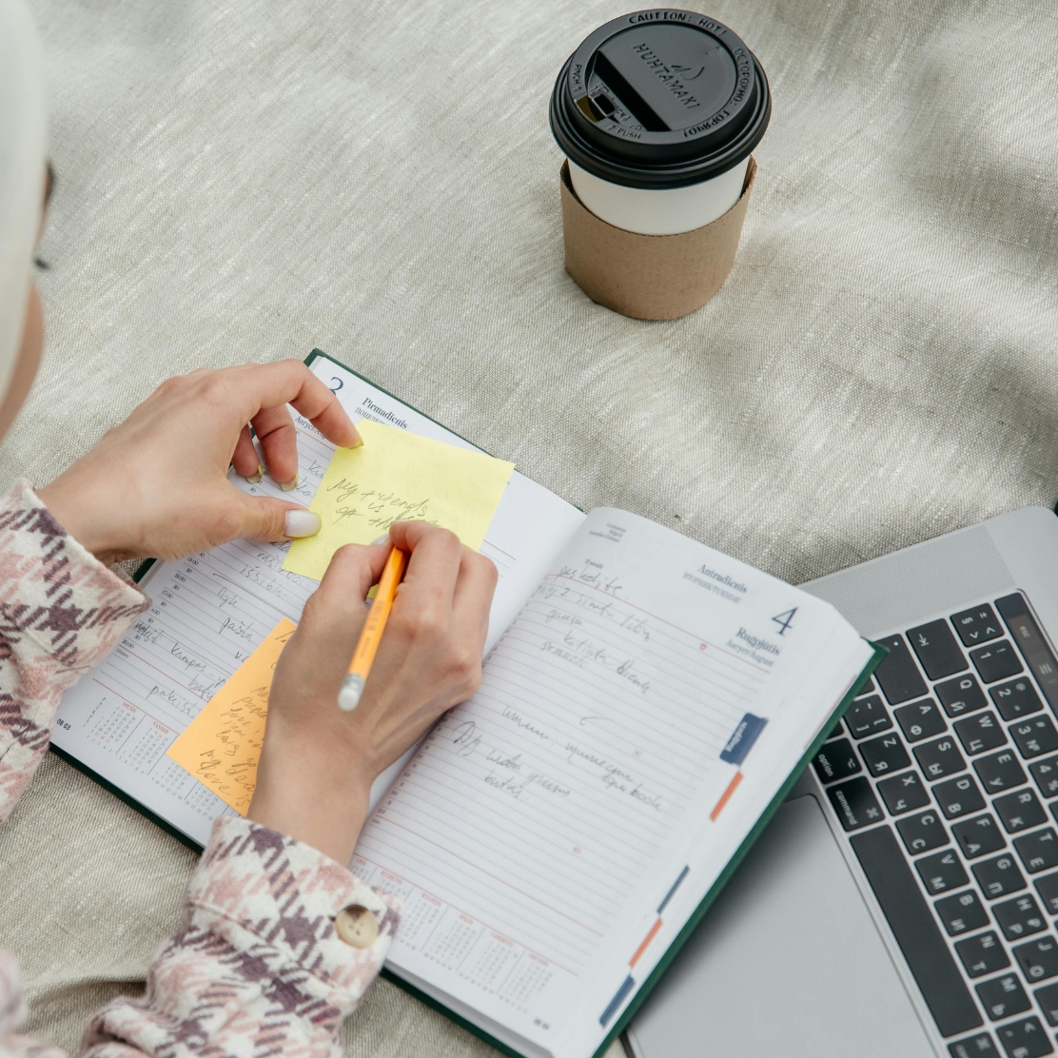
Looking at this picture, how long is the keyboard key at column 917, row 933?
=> 0.081 metres
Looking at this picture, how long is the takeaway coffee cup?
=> 0.124 metres
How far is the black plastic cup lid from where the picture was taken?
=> 0.663 metres
